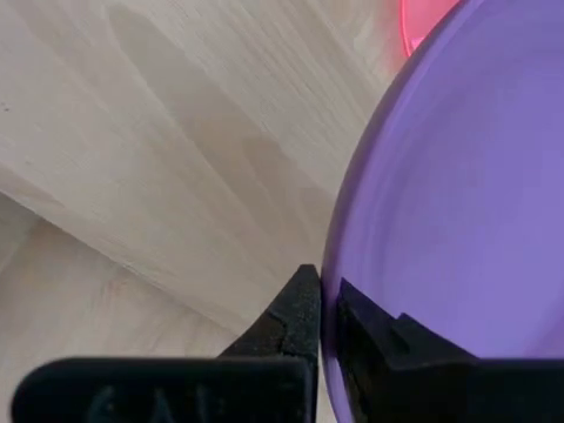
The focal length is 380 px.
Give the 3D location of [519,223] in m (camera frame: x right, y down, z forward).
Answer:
(0.090, 0.005, 0.142)

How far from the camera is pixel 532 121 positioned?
13.0 cm

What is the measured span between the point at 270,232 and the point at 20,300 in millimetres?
136

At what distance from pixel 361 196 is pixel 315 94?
15.9cm

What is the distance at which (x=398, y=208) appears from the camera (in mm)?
115

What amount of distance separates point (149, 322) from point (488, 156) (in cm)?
20.0

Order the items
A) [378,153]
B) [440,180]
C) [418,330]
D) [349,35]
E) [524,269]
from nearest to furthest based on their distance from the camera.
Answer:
[418,330] < [378,153] < [440,180] < [524,269] < [349,35]

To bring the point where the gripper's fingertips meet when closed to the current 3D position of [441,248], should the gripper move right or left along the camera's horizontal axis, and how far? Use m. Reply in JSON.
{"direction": "right", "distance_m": 0.042}

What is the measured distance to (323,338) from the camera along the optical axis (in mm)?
90

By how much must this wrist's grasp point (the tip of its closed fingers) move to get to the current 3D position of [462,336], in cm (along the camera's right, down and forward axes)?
(5.6, 2.8, 3.1)

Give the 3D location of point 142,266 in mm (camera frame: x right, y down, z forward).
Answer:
(-69, 27, 188)

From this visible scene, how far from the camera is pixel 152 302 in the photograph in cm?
23.0

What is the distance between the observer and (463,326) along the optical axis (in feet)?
0.458

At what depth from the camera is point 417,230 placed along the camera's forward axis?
12.0 centimetres

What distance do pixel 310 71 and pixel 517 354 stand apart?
0.186 metres

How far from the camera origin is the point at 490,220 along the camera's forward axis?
0.135 metres

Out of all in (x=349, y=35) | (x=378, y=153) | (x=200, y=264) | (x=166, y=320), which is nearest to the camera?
(x=378, y=153)

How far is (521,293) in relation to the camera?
0.151 m

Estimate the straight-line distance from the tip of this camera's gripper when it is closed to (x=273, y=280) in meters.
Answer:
0.123

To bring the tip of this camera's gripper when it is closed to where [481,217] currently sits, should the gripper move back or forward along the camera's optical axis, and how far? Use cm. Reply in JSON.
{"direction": "forward", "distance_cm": 2.3}

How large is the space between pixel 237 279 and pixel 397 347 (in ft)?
0.529

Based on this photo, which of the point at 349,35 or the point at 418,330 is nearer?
the point at 418,330

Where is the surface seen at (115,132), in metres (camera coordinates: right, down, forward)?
(-0.078, -0.037, 0.178)

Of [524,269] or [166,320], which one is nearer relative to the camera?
[524,269]

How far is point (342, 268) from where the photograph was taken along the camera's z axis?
0.310ft

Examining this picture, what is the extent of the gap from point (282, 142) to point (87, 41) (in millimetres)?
111
